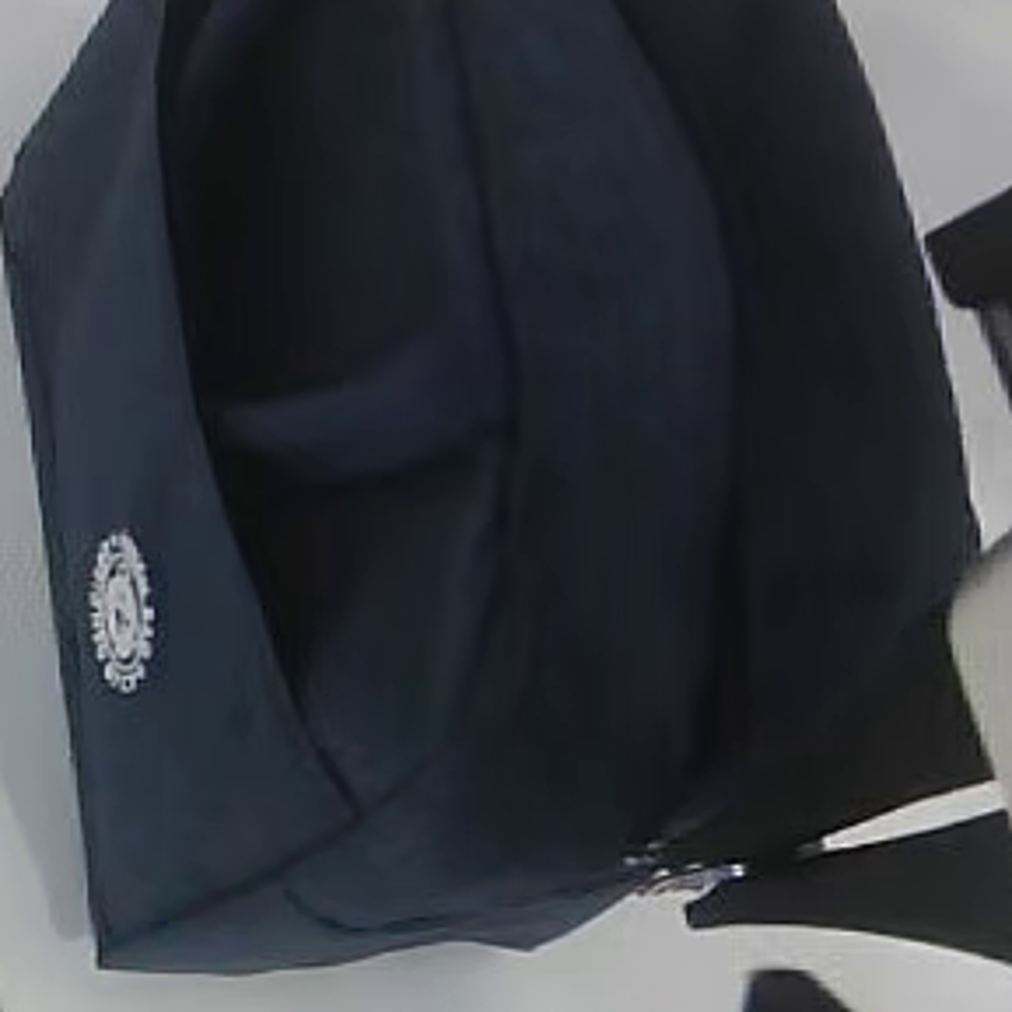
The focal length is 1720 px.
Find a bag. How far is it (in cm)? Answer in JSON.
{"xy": [495, 428], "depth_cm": 25.2}
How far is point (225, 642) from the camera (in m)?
0.304
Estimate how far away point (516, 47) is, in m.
0.253
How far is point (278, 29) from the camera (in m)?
0.297
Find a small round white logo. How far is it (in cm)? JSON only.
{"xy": [120, 614], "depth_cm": 34.3}
